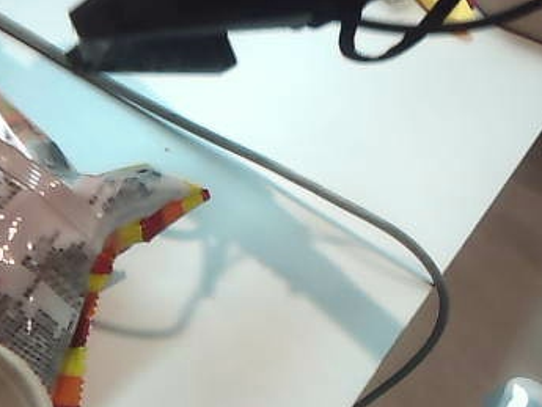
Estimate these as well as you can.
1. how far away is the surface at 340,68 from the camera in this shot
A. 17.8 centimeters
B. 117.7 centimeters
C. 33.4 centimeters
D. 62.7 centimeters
D
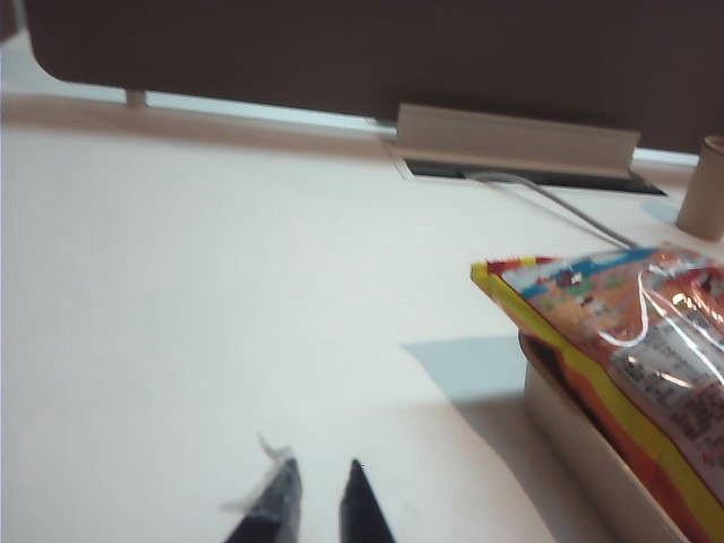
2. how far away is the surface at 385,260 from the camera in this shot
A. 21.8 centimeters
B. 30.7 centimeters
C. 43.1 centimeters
C
